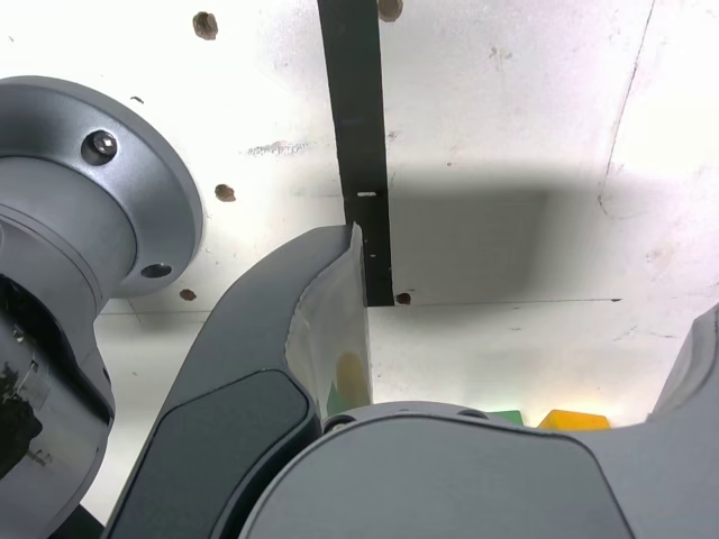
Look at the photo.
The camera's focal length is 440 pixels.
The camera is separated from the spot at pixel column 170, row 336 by 10 inches.
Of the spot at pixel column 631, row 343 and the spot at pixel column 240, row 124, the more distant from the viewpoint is the spot at pixel column 631, row 343.
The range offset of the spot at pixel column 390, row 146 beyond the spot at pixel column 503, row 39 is 1 inch.
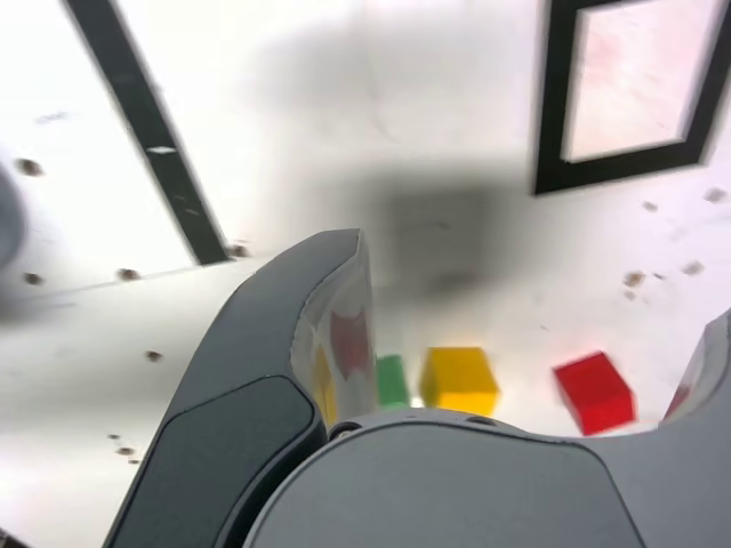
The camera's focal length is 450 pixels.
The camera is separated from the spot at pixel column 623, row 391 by 12 inches.
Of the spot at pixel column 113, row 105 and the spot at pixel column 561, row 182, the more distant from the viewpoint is the spot at pixel column 561, row 182.
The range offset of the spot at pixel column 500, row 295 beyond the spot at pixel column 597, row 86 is 3 inches.
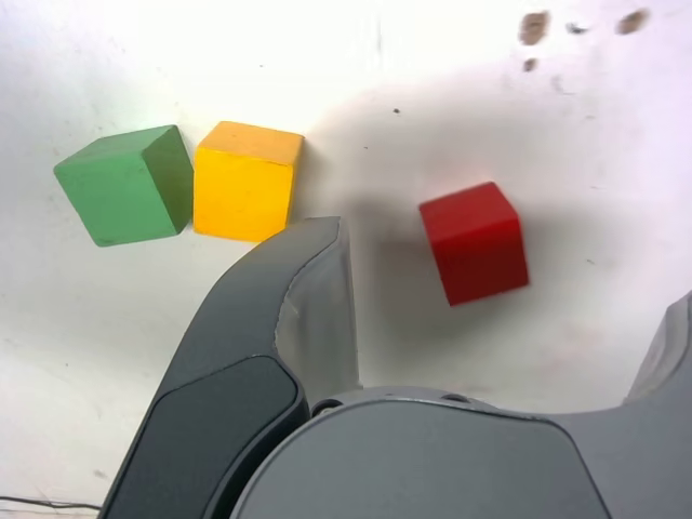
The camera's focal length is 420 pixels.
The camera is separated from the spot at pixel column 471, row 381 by 12 inches.
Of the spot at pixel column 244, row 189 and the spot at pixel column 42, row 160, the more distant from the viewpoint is the spot at pixel column 42, row 160.
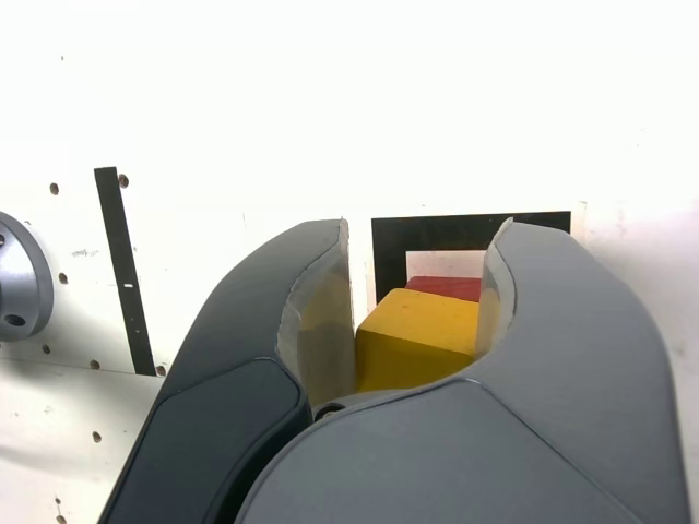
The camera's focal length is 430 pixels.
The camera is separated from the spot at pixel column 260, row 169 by 10 inches.
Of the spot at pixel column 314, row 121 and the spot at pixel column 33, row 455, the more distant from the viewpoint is the spot at pixel column 33, row 455.
